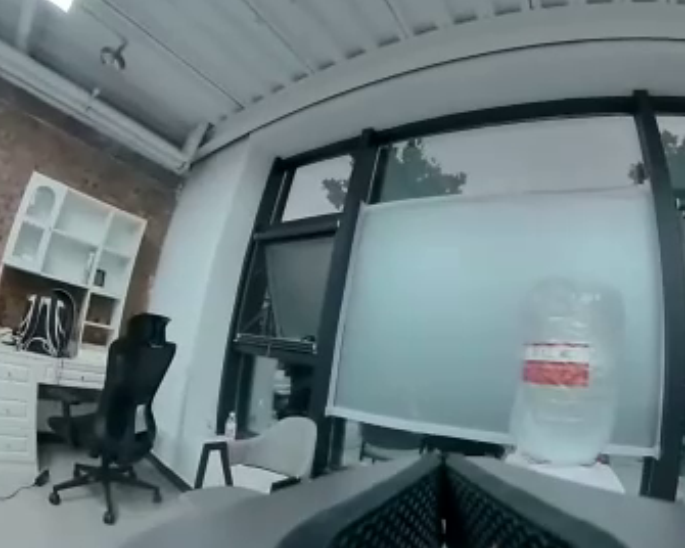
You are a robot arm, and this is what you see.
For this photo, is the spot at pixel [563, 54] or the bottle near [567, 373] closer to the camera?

the bottle near [567, 373]

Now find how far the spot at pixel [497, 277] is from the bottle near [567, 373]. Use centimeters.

83 cm

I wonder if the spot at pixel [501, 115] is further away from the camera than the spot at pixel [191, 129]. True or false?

false

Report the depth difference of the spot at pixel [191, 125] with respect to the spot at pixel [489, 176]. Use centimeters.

133 cm

